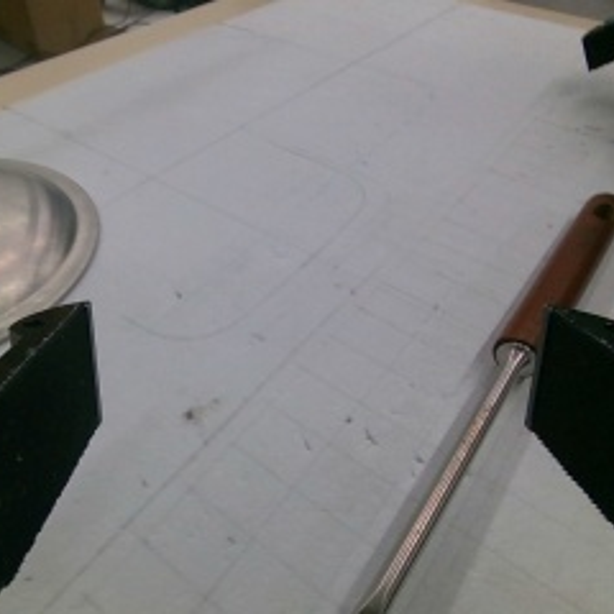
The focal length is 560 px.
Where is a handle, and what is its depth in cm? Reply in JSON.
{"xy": [564, 275], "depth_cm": 21.5}
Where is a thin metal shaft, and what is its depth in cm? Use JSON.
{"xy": [515, 364], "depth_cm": 18.5}
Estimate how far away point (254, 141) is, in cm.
31.8
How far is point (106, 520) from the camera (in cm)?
16.0
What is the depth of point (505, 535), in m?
0.159
